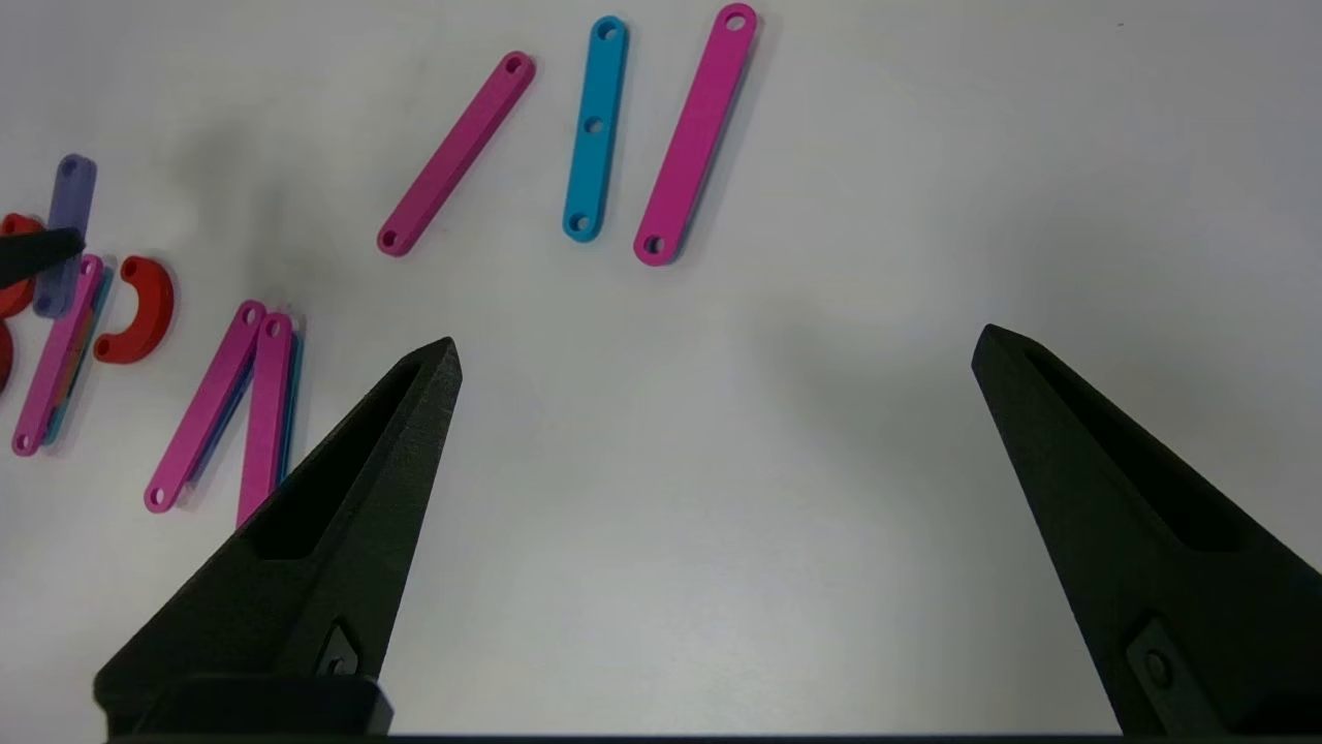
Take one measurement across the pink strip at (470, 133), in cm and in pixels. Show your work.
True size ≈ 12.8 cm
Edges: (385, 252), (527, 55)
Apparent size = sqrt((527 - 385)^2 + (252 - 55)^2) = 243 px
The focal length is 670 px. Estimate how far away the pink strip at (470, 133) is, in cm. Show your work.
Distance = focal length * true size / apparent size = 670 * 12.8 / 243 = 35.3 cm
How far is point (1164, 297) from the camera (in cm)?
25.7
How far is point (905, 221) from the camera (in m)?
0.289
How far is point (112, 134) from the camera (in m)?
0.446
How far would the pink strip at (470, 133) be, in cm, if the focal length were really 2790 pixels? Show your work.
Distance = focal length * true size / apparent size = 2790 * 12.8 / 243 = 147.0 cm
